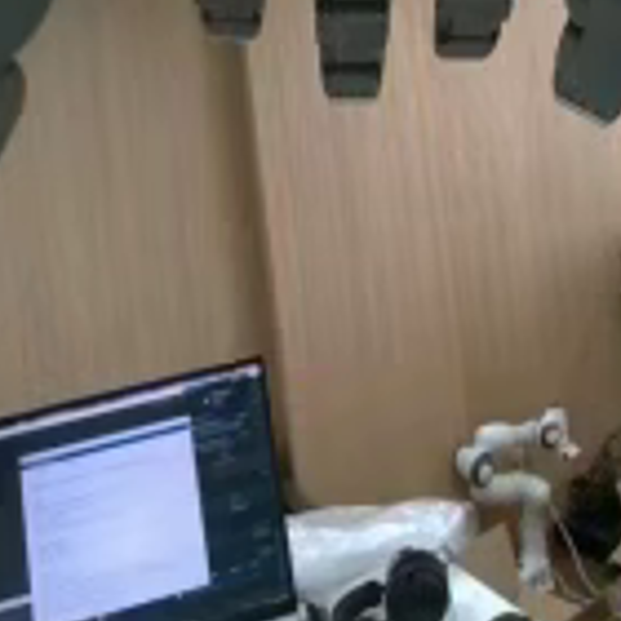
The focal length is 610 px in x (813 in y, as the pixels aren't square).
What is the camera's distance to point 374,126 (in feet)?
9.004

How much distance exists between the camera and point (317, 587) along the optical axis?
43.36 inches

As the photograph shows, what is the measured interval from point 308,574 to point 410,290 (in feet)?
5.849

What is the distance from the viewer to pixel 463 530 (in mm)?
1229

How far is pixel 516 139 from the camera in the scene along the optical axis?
312.0cm

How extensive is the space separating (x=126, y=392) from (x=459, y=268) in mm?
2261

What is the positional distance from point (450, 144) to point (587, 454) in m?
1.416

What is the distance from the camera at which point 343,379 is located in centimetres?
261.7

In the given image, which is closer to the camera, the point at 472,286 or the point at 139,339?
the point at 139,339

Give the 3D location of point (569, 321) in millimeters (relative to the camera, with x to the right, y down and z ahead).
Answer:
(1358, 43, 3172)

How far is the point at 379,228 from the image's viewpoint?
106.79 inches

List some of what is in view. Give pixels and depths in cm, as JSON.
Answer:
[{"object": "monitor", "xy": [113, 516], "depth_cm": 98.1}]

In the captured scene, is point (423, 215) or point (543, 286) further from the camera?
point (543, 286)

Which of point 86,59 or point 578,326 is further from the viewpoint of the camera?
point 578,326

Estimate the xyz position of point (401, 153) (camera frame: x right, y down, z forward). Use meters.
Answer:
(0.418, -0.546, 2.783)

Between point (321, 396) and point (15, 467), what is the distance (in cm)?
170.3

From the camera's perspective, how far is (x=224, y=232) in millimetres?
2704

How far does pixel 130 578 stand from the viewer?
972 millimetres
